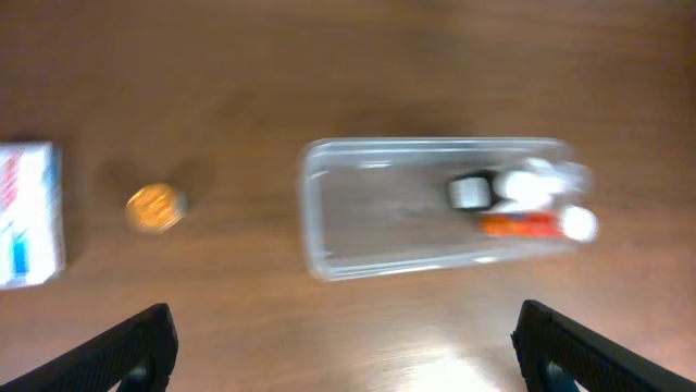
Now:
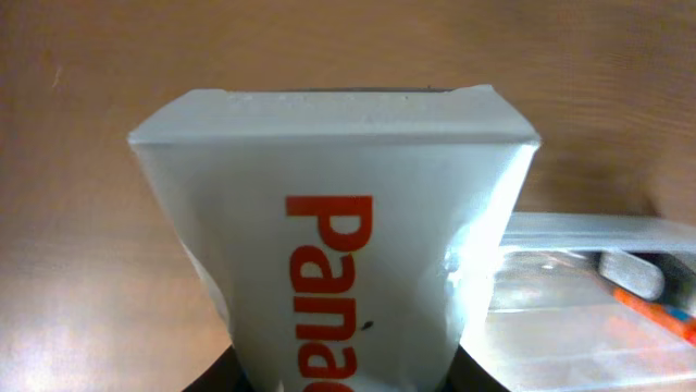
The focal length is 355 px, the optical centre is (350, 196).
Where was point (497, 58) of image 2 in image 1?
[320, 61]
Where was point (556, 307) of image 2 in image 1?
[438, 248]
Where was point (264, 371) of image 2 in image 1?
on the gripper
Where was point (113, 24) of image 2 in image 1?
[42, 60]
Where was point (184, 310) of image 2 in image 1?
[93, 271]
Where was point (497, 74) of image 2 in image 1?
[323, 71]
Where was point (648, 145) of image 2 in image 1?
[460, 109]
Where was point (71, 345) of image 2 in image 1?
out of view
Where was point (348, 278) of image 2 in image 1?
out of view
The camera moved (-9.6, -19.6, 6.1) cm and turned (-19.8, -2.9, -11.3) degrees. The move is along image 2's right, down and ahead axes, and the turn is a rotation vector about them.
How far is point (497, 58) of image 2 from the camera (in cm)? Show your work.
Same point in image 1: (320, 61)
Lens distortion: small
With the camera's turn undone = (320, 61) rotated by (19.8, 2.9, 11.3) degrees = (381, -110)
Disparity in y = -110 - 58 = -168 px
Pixels from centre = -110 - 196 = -306 px
Depth = (focal length * move down - pixels from centre * move ahead) / disparity = (355 * (-19.6) - (-306) * 6.1) / (-168) = (-6958 - (-1866.6)) / (-168) = -5091.4 / (-168) = 30.3 cm
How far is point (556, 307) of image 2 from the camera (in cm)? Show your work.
Same point in image 1: (438, 248)
Lens distortion: small
With the camera's turn undone = (438, 248) rotated by (19.8, 2.9, 11.3) degrees = (458, 143)
Disparity in y = 143 - 307 = -164 px
Pixels from centre = 143 - 196 = -53 px
Depth = (focal length * move down - pixels from centre * move ahead) / disparity = (355 * (-19.6) - (-53) * 6.1) / (-164) = (-6958 - (-323.3)) / (-164) = -6634.7 / (-164) = 40.5 cm
